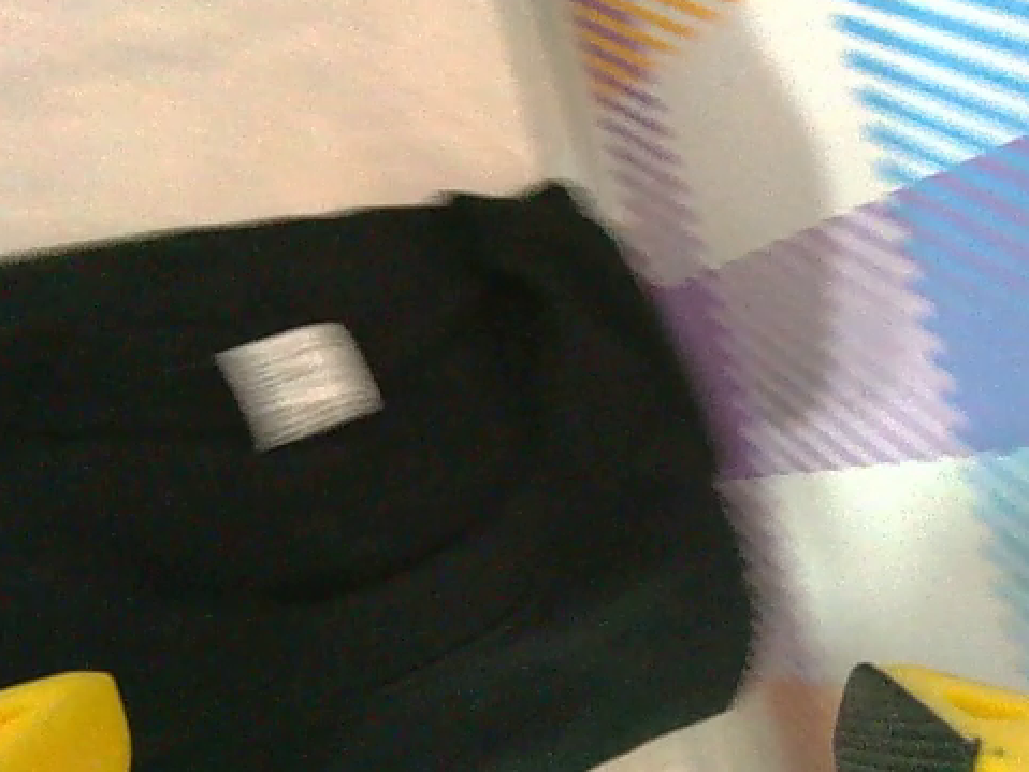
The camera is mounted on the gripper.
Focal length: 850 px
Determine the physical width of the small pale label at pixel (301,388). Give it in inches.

Best guess: 1.5 in.

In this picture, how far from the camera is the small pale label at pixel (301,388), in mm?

Looks like 234 mm.

